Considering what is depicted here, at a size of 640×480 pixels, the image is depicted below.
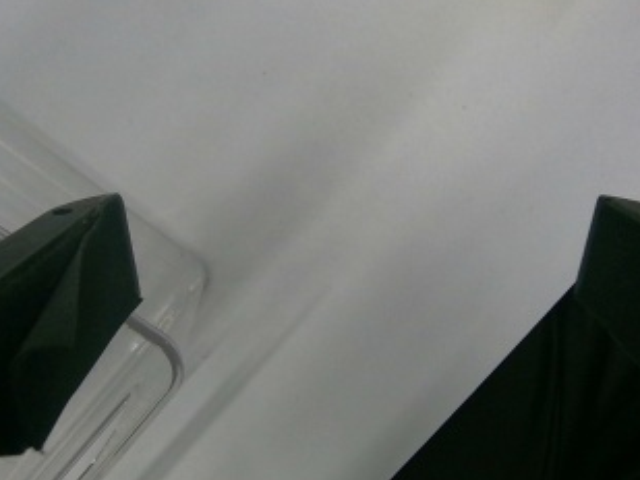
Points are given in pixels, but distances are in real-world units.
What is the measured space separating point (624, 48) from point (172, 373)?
236 mm

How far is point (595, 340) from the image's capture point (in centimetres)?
28.8

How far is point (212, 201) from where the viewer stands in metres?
0.17

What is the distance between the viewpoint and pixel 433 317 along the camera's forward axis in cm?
20.1

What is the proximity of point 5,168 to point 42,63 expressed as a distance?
39 millimetres

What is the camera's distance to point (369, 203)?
0.604ft

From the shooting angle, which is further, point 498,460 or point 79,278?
point 498,460

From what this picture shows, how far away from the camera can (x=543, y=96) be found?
0.18 m

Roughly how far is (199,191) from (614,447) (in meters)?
0.30

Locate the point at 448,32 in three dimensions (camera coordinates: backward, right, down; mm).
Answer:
(-173, 51, -82)

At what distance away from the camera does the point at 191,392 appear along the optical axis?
0.19 meters

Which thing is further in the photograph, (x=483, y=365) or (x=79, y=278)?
(x=483, y=365)

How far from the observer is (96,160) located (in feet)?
0.54

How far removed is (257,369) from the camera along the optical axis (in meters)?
0.19

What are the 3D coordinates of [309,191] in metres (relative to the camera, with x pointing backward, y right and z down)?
(-0.179, -0.004, -0.019)

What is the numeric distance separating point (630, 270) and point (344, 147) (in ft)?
0.39

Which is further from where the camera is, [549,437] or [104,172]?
[549,437]

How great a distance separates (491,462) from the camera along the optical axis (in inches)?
11.51

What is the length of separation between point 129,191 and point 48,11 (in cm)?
6.4

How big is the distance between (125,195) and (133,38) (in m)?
0.06

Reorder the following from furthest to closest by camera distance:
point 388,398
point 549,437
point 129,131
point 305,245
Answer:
point 549,437 > point 388,398 > point 305,245 > point 129,131

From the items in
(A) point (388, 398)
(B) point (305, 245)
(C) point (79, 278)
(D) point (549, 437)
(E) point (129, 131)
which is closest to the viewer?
(C) point (79, 278)

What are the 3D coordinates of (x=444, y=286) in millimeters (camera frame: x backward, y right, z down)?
(-198, 56, 21)
